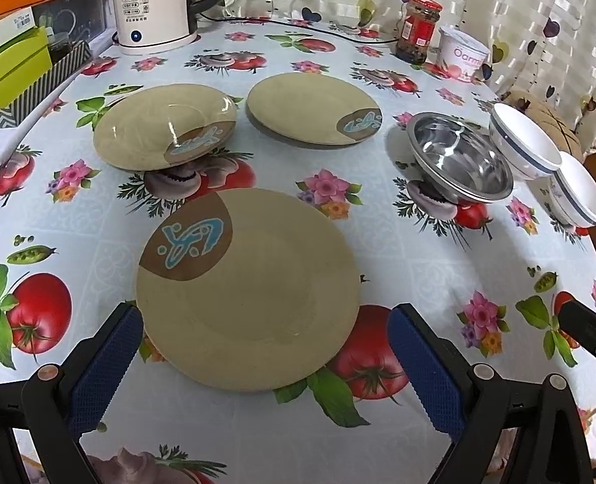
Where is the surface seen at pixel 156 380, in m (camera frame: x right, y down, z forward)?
(-0.084, 0.087, 0.162)

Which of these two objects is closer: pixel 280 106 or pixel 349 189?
pixel 349 189

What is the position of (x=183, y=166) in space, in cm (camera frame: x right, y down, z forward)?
(-10.3, -6.8, 25.8)

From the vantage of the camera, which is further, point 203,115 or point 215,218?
point 203,115

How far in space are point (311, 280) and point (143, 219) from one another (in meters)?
0.14

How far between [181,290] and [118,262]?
0.189 ft

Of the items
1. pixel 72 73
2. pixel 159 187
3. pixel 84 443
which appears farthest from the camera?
pixel 72 73

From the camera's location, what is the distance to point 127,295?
0.616 feet

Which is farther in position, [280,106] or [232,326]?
[280,106]

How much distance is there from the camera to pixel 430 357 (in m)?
0.08

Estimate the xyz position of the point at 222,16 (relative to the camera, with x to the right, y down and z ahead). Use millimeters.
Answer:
(-148, -480, 515)

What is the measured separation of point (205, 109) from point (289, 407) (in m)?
0.28

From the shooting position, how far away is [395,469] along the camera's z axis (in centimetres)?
14.9

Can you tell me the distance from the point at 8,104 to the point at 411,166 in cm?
51.2

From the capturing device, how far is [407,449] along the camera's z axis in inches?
6.20

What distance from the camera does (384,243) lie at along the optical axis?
0.24m

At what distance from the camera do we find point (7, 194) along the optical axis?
0.689 feet

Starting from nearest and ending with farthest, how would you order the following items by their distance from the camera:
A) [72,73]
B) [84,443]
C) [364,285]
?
[84,443] → [364,285] → [72,73]

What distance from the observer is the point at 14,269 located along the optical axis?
175 millimetres

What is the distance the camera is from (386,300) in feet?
0.71

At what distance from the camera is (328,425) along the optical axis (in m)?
0.16

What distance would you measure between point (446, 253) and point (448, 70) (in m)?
0.46

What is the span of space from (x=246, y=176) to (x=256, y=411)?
0.19 meters
